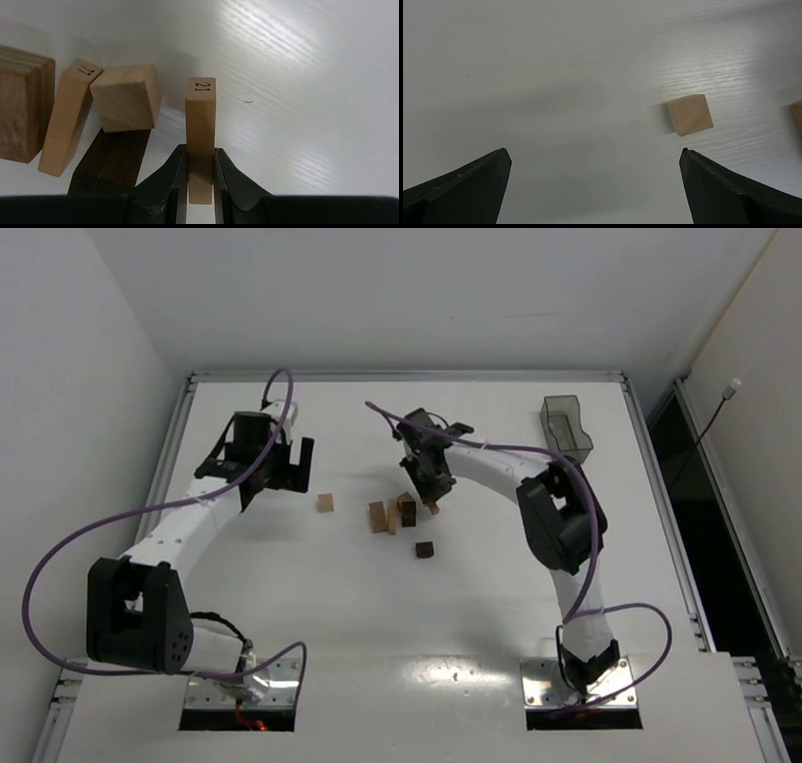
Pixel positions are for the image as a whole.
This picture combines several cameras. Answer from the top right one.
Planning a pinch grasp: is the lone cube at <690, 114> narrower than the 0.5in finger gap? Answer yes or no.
no
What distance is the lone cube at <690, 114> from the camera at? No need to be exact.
~24cm
